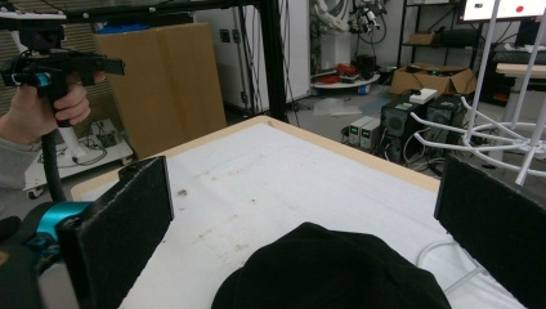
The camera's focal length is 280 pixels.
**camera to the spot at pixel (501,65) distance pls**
1.25m

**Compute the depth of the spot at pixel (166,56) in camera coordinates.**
1.93m

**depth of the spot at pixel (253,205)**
0.52m

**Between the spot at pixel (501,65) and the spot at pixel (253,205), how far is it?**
1.38m

